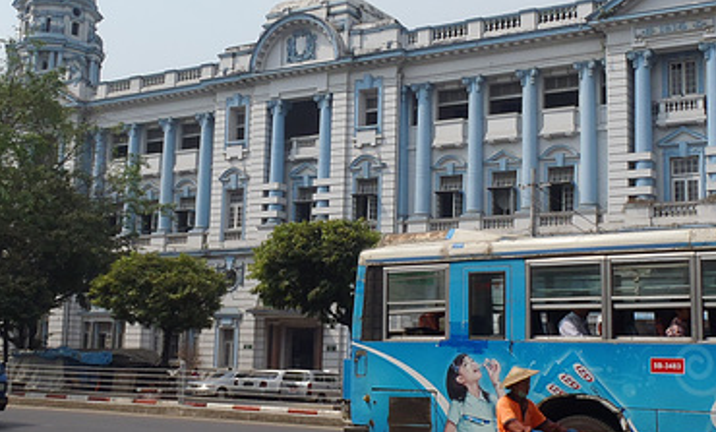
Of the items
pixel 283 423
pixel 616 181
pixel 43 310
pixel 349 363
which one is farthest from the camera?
pixel 43 310

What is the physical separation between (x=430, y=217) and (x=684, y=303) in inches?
1026

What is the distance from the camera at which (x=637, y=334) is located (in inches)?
387

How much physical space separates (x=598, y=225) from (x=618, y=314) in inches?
885

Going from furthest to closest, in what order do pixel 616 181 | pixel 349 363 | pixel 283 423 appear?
pixel 616 181 → pixel 283 423 → pixel 349 363

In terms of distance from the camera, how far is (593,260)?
1021cm

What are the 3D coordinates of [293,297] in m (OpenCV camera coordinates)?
(-2.26, 2.83, 31.27)

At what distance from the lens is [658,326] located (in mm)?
9755

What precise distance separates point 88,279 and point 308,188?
10.8 meters

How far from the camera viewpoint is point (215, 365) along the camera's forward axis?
3973cm

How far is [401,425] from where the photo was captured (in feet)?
37.2

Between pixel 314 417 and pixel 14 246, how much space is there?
2108cm

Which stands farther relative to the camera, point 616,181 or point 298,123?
point 298,123

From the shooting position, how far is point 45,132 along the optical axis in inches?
1567

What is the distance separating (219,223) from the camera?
41.4m

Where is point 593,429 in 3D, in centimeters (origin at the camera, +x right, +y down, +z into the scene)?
(260, 235, 984)

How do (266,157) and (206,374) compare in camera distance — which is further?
(266,157)

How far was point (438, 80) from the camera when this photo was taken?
36.4 meters

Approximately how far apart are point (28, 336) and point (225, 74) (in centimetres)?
1635

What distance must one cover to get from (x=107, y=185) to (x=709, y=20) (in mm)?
28277

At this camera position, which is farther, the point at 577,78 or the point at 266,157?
the point at 266,157

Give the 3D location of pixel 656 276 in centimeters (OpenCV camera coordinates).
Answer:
(328, 66, 982)

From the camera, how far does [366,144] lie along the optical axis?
123 ft
